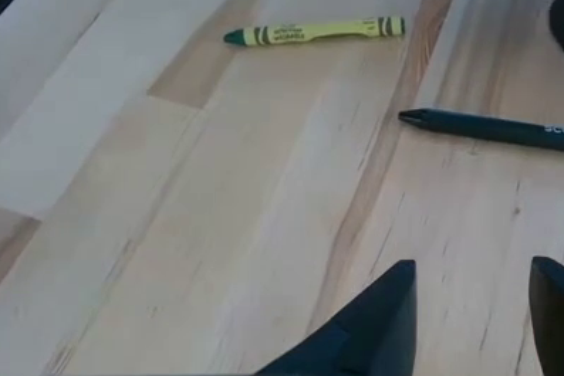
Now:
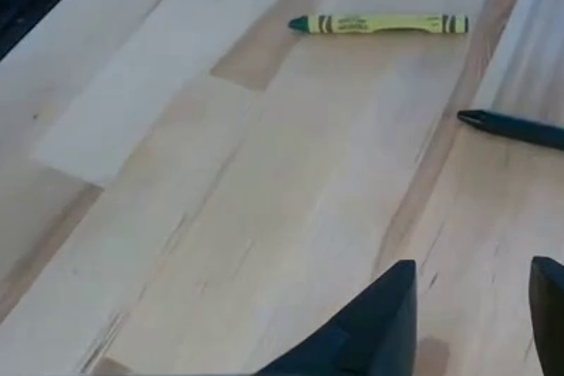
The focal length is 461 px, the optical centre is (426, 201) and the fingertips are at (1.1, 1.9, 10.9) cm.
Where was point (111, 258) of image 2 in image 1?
[54, 290]
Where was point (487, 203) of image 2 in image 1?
[435, 201]
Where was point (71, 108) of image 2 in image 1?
[4, 141]
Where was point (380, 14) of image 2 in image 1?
[315, 22]
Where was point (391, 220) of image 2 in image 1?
[341, 224]
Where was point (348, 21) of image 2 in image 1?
[284, 32]
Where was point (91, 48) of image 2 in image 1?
[24, 76]
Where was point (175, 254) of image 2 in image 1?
[122, 278]
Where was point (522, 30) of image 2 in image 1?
[458, 28]
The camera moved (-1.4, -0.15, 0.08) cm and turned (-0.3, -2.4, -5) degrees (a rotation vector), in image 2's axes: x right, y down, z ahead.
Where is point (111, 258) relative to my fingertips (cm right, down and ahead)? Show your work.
Match in image 1: (54, 290)
Lens distortion: small
With the camera's turn undone = (54, 290) rotated by (0.3, 2.4, 5) degrees = (79, 254)
Shift in x = 79 - 111 = -32 px
Pixels from centre = 79 - 426 = -347 px
Depth = (focal length * move right - pixels from centre * move ahead) / shift = (461 * (-1.4) - (-347) * 0.08) / (-32) = (-645.4 - (-27.76)) / (-32) = -617.64 / (-32) = 19.3 cm
Right of the camera: about -13.4 cm
Down from the camera: about 2.4 cm
Offset = (right, down, depth) - fingertips = (-13.4, 2.4, 19.3) - (1.1, 1.9, 10.9) = (-14.5, 0.5, 8.4) cm
Would closing now pinch that exact spot? no
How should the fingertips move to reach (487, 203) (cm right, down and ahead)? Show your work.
Match in image 1: (435, 201)
Lens distortion: small
With the camera's turn undone = (435, 201) rotated by (0.3, 2.4, 5) degrees = (454, 200)
Shift in x = 454 - 487 = -33 px
Pixels from centre = 454 - 426 = 28 px
Depth = (focal length * move right - pixels from centre * move ahead) / shift = (461 * (-1.4) - 28 * 0.08) / (-33) = (-645.4 - 2.24) / (-33) = -647.64 / (-33) = 19.6 cm
Right of the camera = (x - centre x) * depth / focal length = (487 - 426) * 19.6 / 461 = 2.6 cm
Down from the camera = (y - centre y) * depth / focal length = (203 - 201) * 19.6 / 461 = 0.1 cm
Offset = (right, down, depth) - fingertips = (2.6, 0.1, 19.6) - (1.1, 1.9, 10.9) = (1.5, -1.8, 8.7) cm
Would closing now pinch that exact spot? no
